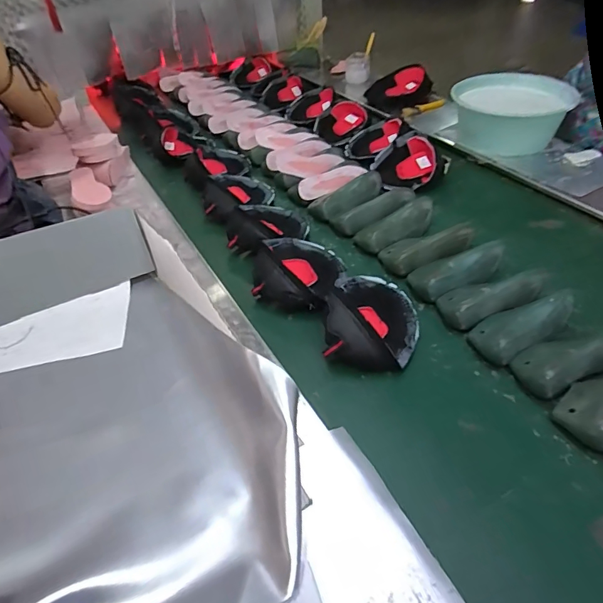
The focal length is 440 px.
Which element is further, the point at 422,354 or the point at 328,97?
the point at 328,97

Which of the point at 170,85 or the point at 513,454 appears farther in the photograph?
the point at 170,85

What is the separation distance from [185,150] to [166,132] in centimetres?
7.5

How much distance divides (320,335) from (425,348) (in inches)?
6.98

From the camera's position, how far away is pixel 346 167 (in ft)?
3.60

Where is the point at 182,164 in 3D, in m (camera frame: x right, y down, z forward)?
(-0.337, -0.389, 1.258)

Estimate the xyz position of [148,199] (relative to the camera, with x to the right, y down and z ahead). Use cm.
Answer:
(-39.5, -26.5, 114.6)

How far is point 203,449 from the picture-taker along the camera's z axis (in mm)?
572

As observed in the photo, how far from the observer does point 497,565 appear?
0.51 m

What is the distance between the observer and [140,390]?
2.137ft

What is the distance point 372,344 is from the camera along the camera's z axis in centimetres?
70.5

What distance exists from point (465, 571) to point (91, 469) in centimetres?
46.7

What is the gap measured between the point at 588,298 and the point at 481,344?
25.5 cm

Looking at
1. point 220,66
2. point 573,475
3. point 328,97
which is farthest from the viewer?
point 220,66

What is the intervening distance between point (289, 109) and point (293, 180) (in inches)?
21.71

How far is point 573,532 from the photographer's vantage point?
0.52 m

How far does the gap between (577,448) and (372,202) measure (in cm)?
60.5

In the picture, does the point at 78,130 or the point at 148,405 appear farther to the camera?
the point at 78,130

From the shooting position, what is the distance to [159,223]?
1016 millimetres

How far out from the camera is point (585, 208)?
1.02 m

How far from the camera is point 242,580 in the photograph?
45.5 cm

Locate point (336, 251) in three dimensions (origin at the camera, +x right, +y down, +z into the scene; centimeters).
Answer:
(7.7, -10.9, 96.8)

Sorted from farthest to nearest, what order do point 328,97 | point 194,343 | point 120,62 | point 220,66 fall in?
1. point 220,66
2. point 120,62
3. point 328,97
4. point 194,343
